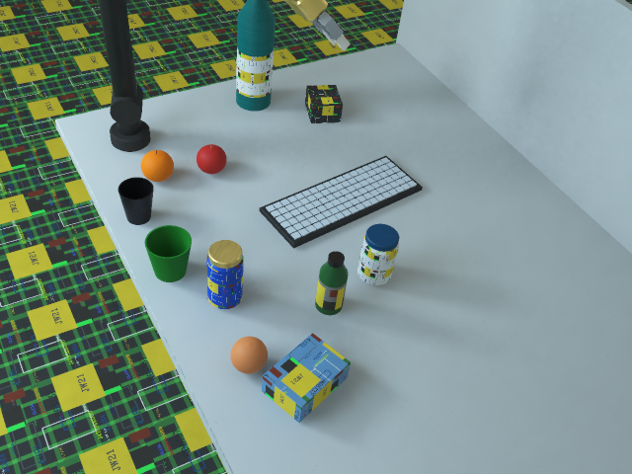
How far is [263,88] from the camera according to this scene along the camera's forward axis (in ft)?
5.95

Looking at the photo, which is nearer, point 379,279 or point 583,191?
point 379,279

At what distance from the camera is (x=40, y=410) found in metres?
2.25

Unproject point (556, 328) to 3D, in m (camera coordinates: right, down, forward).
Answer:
(0.469, 0.178, 1.444)

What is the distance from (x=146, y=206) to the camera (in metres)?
1.50

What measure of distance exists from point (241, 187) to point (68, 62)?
229.0 centimetres

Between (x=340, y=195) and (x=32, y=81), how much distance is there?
2342 mm

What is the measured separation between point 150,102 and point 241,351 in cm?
83.2

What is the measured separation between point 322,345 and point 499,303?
398 mm

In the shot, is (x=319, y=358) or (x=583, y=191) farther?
(x=583, y=191)

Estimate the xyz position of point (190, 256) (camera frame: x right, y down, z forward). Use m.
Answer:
(-0.253, 0.039, 1.488)

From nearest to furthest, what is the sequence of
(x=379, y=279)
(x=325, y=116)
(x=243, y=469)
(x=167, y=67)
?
(x=243, y=469)
(x=379, y=279)
(x=325, y=116)
(x=167, y=67)

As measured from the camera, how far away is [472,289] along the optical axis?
1495mm

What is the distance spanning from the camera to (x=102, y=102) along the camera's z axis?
3367 mm

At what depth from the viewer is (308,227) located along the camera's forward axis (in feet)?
5.10

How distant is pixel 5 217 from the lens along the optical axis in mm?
2803

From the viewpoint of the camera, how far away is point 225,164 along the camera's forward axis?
165.8 cm
